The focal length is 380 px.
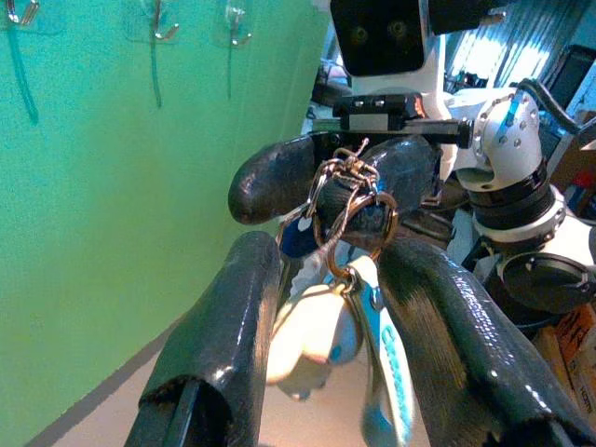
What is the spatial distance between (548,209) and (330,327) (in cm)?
21.9

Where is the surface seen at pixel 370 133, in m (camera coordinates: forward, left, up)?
(0.173, -0.032, 0.041)

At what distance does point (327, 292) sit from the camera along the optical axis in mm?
106

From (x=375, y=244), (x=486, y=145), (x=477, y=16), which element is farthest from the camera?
(x=486, y=145)

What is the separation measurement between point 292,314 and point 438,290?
0.141 feet

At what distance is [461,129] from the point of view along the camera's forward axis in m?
0.16

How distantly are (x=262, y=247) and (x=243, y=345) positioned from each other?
29 mm

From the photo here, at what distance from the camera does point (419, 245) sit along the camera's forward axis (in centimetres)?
9.0

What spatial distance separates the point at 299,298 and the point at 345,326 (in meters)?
0.01

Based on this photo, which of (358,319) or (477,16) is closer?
(358,319)

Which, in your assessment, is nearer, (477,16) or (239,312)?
(239,312)

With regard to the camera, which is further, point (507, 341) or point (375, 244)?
point (375, 244)

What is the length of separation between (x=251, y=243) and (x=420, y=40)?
4.92 inches

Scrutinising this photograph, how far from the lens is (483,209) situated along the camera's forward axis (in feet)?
0.86

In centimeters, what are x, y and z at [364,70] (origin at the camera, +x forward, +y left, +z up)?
(17.4, -3.0, 7.1)

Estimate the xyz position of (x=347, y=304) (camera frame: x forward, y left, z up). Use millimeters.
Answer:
(105, -13, -22)

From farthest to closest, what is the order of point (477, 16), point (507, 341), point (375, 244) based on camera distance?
point (477, 16), point (375, 244), point (507, 341)

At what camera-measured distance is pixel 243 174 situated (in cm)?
12.8

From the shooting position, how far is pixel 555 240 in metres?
0.26

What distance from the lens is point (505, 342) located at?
0.200ft

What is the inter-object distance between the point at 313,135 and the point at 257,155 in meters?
0.04

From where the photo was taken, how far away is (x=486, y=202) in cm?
25.6

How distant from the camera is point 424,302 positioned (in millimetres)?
75
